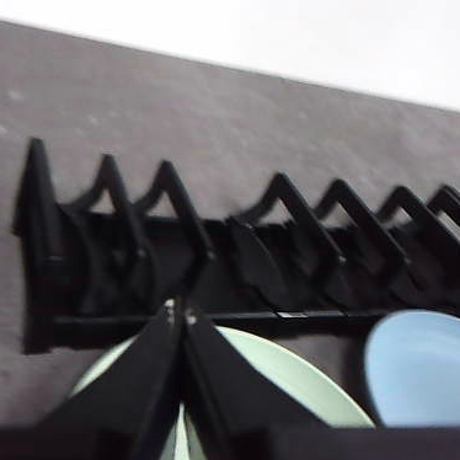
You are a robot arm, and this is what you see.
> In which direction and by how much should the end effector translate sideways to align with the green plate @ <288, 374>? Tell me briefly.
My estimate is 2.7 inches to the right.
> Give the along-axis distance from the fingertip plane to the green plate @ <288, 374>. Tell me briefly.
Approximately 7.8 inches.
> Work out whether, in its camera frame, the gripper shifts up or down to point straight at the green plate @ <288, 374>. Tell me briefly.
Camera frame says down.
